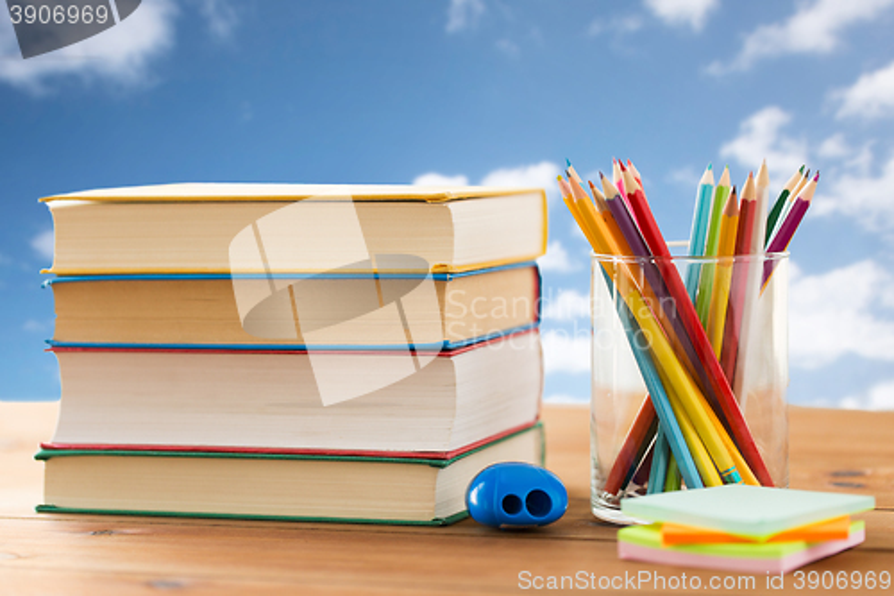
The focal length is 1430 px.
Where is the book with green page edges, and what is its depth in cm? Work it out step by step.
Pixel: (272, 482)
Edge pixels: (47, 485), (540, 460)
Apparent size = sqrt((540 - 47)^2 + (485 - 460)^2) = 494 px
True size: about 25.9 cm
Depth = focal length * true size / apparent size = 1430 * 25.9 / 494 = 75.0 cm
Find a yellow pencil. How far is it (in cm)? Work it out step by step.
Pixel: (655, 337)
Edge pixels: (573, 179), (733, 480)
Apparent size = sqrt((733 - 573)^2 + (480 - 179)^2) = 341 px
True size: about 16.6 cm
Depth = focal length * true size / apparent size = 1430 * 16.6 / 341 = 69.6 cm
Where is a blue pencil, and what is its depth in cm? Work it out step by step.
Pixel: (692, 289)
Edge pixels: (657, 489), (710, 167)
Apparent size = sqrt((710 - 657)^2 + (489 - 167)^2) = 326 px
True size: about 16.2 cm
Depth = focal length * true size / apparent size = 1430 * 16.2 / 326 = 71.1 cm
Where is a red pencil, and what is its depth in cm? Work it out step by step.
Pixel: (696, 333)
Edge pixels: (621, 165), (764, 484)
Apparent size = sqrt((764 - 621)^2 + (484 - 165)^2) = 350 px
True size: about 17.2 cm
Depth = focal length * true size / apparent size = 1430 * 17.2 / 350 = 70.3 cm
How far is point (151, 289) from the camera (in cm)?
76.2
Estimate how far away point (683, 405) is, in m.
0.696
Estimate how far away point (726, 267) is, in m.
0.705
